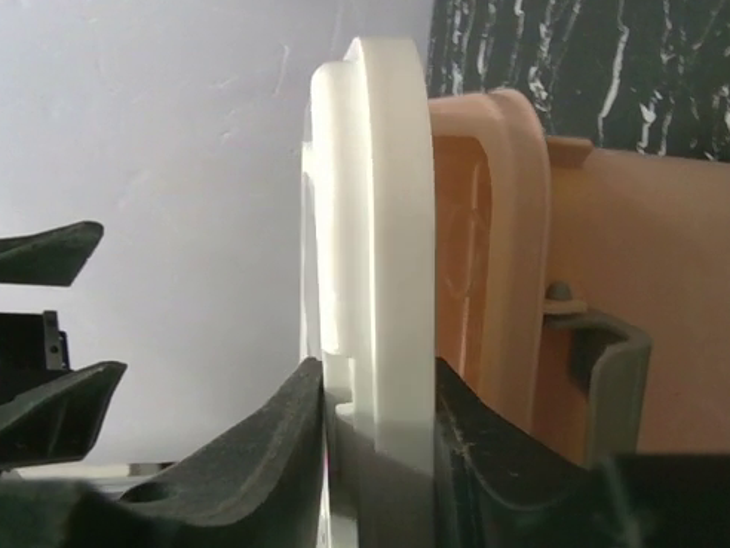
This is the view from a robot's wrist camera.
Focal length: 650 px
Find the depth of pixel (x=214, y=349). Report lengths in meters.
approximately 0.872 m

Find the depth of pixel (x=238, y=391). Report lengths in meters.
approximately 0.906 m

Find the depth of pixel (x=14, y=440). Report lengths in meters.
approximately 0.360 m

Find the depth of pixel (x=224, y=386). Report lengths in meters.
approximately 0.898 m

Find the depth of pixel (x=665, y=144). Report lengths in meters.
approximately 0.311 m

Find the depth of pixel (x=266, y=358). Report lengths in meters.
approximately 0.894 m

